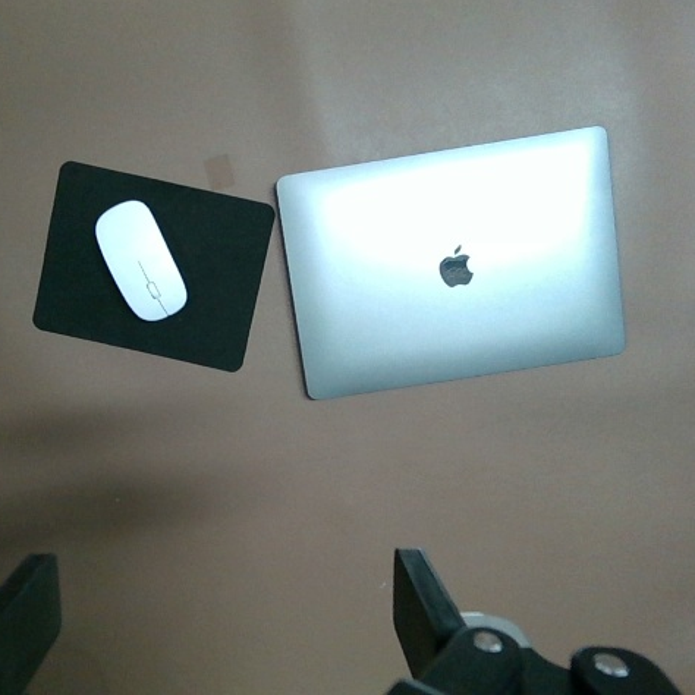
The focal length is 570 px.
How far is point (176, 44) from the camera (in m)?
0.51
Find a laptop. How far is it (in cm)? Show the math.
Location: (458, 263)
Edge pixels: (292, 289), (615, 239)
Size in pixels = √((615 - 292)² + (289 - 239)²) = 327 px
Physical size ≈ 30.2 cm
Distance from the camera = focal length · physical size / size in pixels = 570 · 30.2 / 327 = 52.6 cm
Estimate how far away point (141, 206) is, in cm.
51.8
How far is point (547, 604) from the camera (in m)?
0.57
